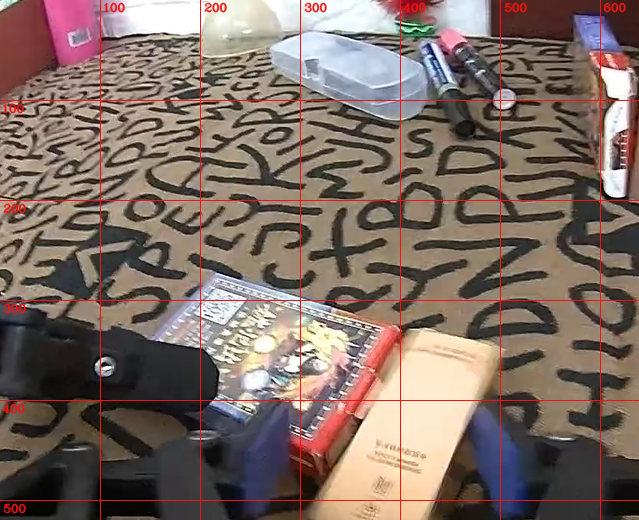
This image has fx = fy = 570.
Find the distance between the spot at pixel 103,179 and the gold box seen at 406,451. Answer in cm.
They're about 30.7 cm apart.
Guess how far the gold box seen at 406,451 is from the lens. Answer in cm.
Looks like 13.9 cm.
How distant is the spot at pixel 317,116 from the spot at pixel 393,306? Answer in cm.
About 18.7 cm apart.
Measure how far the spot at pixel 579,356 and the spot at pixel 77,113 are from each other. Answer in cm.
About 47.8 cm.
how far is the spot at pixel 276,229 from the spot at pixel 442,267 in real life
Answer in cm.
Estimated: 9.0 cm.
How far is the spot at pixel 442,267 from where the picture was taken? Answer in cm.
Depth: 24.7 cm.
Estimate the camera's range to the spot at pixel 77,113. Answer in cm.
I'd say 49.7 cm.
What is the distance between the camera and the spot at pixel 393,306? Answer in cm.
Around 23.7 cm.
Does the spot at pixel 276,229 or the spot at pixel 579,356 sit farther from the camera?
Looks like the spot at pixel 276,229.
